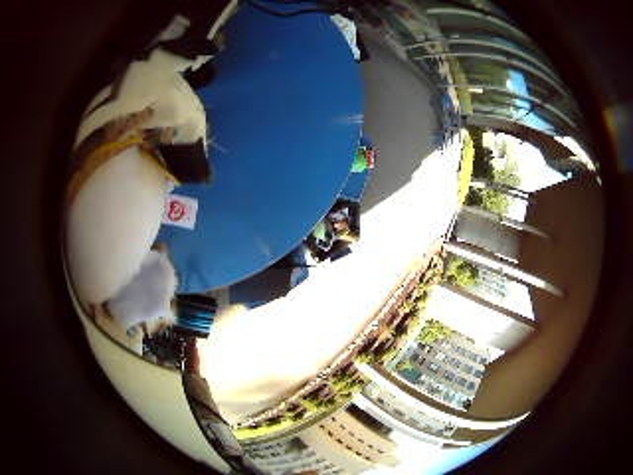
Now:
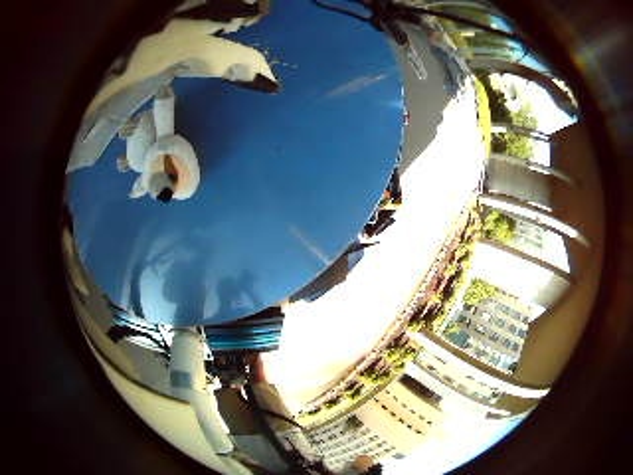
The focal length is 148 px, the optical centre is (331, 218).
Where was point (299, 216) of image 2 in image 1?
[239, 226]
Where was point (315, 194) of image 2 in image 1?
[254, 213]
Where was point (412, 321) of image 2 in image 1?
[361, 353]
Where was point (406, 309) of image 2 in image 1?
[356, 340]
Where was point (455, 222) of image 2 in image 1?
[416, 263]
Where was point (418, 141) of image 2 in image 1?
[388, 184]
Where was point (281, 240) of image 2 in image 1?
[222, 240]
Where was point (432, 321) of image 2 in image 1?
[382, 356]
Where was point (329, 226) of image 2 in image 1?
[262, 239]
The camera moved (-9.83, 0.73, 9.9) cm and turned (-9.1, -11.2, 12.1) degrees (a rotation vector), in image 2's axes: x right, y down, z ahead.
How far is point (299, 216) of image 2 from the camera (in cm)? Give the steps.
In image 1: (239, 226)
Lens distortion: too large to triangulate
Depth by eye ≈ 28.0 cm
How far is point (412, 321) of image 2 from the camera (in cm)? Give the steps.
In image 1: (361, 353)
Lens distortion: too large to triangulate
Depth by eye ≈ 381.9 cm
